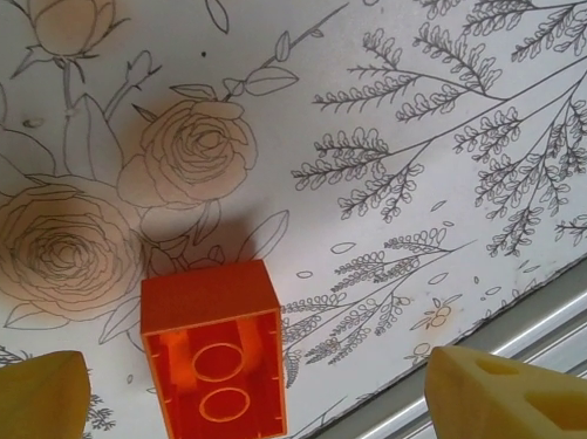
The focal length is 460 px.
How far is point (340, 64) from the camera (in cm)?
10.3
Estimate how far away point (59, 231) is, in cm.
10.9
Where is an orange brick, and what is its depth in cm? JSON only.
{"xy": [210, 321], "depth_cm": 10.1}
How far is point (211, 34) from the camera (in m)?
0.095
